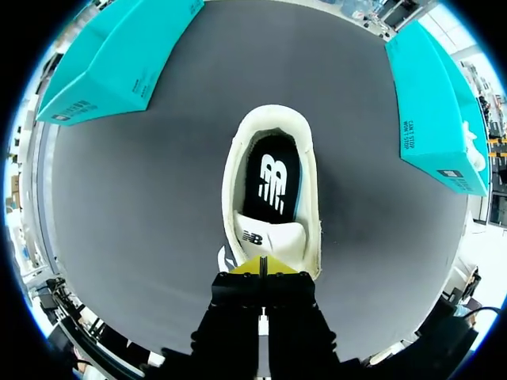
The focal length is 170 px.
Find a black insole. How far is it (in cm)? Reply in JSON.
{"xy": [273, 174], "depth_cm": 16.4}
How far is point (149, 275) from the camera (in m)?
0.216
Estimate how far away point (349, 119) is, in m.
0.205
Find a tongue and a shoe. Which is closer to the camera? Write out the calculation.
Tongue: at (282, 241), depth ≈ 11.7 cm
Shoe: at (270, 199), depth ≈ 17.0 cm
Comparison: 11.7 < 17.0
Closer: tongue
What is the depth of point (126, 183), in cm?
19.7
